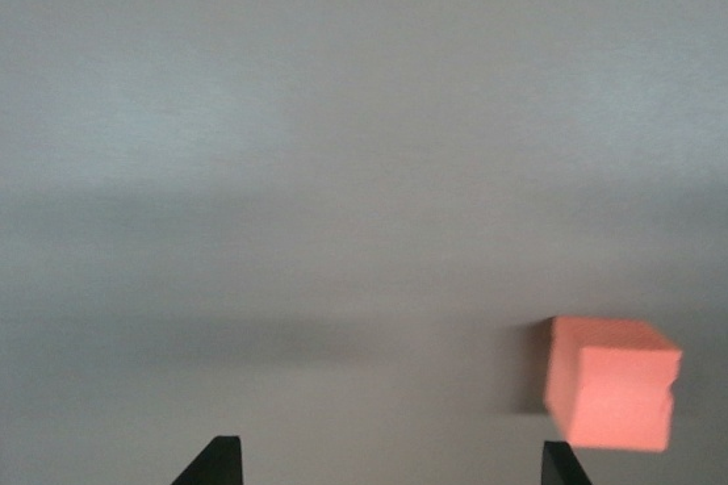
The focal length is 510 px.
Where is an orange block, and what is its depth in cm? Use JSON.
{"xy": [609, 398], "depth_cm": 29.2}
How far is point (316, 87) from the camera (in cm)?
31.1
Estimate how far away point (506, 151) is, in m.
0.317
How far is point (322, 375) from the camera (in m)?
0.353
